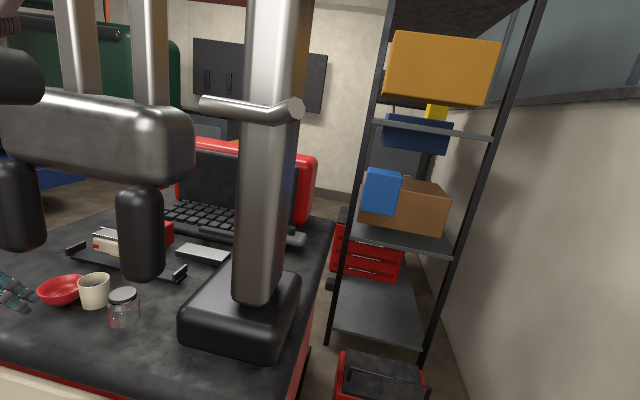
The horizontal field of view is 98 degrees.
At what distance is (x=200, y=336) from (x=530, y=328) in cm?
152.7

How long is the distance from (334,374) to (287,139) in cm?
177.0

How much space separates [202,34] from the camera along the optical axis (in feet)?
16.01

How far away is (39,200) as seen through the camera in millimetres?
659

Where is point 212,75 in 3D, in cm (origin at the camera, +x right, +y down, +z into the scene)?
(-184.3, -213.4, 482.4)

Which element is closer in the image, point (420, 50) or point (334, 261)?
point (420, 50)

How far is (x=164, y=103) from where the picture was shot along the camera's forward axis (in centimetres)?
61.7

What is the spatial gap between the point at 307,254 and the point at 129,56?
3982 mm

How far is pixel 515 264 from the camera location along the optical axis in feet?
5.22

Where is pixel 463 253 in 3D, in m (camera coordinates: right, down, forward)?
(1.174, 0.438, 2.303)

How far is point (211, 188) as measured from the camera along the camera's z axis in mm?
1364

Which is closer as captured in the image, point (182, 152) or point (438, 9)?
point (182, 152)

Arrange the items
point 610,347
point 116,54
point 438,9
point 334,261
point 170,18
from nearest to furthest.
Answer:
point 610,347, point 438,9, point 334,261, point 116,54, point 170,18

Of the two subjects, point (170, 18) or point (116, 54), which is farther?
point (170, 18)

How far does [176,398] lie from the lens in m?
0.57

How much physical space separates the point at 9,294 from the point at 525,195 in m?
2.11

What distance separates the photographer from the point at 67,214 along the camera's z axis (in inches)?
129.71

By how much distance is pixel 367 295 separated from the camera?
2.36 metres

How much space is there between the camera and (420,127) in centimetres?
149.8

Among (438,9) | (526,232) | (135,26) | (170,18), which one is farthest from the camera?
(170,18)

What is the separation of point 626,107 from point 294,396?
1934 mm

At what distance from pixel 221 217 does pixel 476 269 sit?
1.80 meters

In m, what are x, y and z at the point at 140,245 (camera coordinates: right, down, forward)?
(-0.368, 0.093, 0.576)
